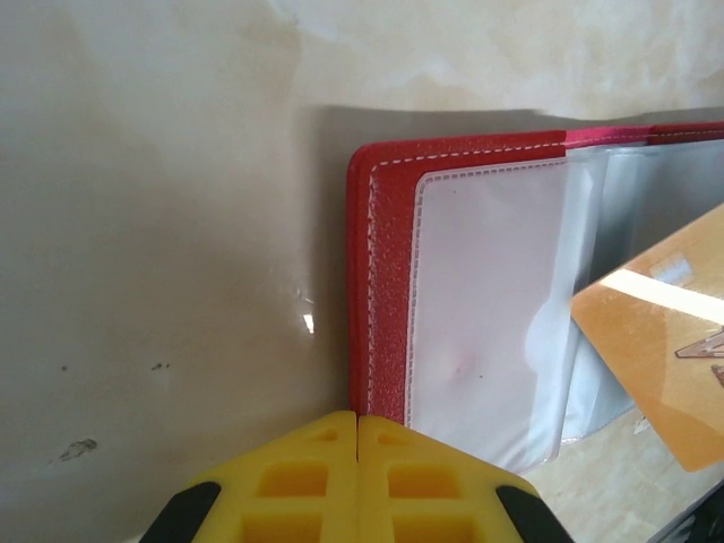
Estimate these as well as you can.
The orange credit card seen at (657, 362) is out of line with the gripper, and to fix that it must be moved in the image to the left.
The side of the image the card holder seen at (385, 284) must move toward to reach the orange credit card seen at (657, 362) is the right.
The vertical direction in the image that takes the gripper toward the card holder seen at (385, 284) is up.
